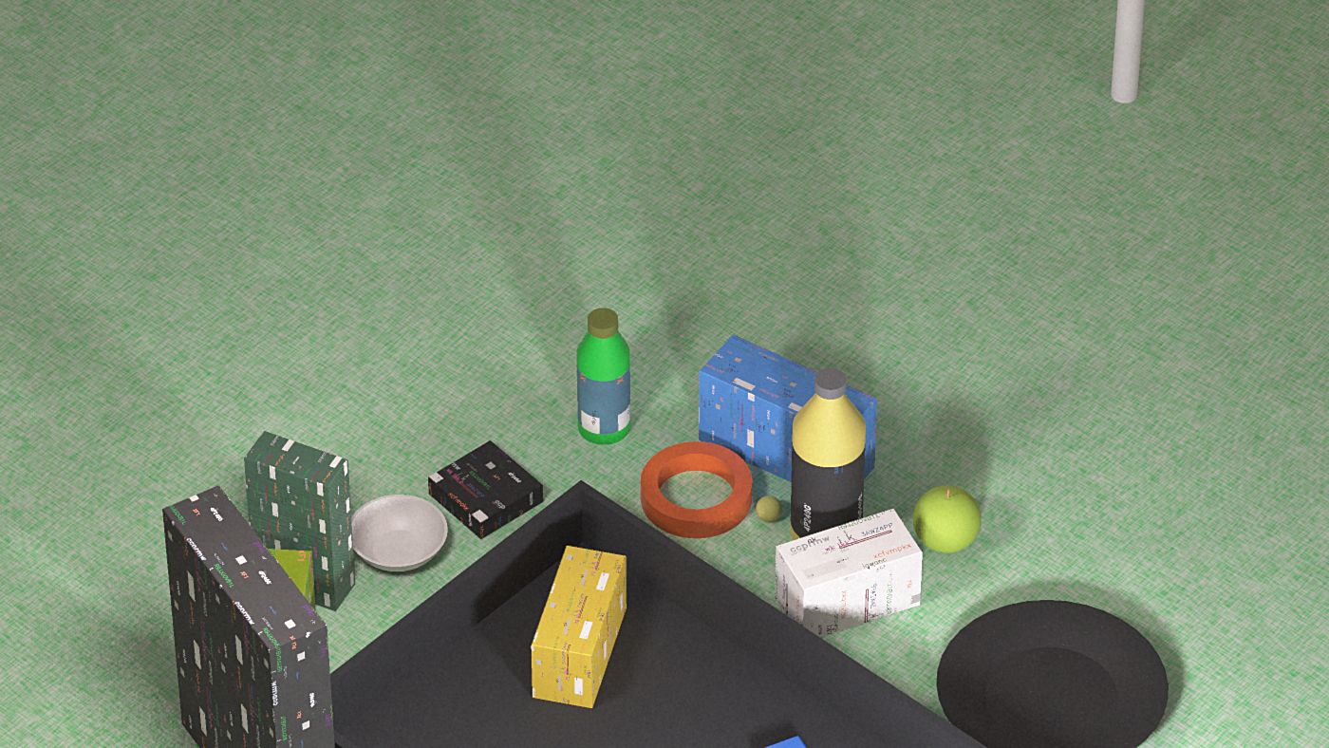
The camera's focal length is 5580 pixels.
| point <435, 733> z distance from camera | 17 ft |
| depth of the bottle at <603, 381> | 18 ft |
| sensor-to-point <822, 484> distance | 18 ft |
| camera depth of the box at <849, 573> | 17 ft |
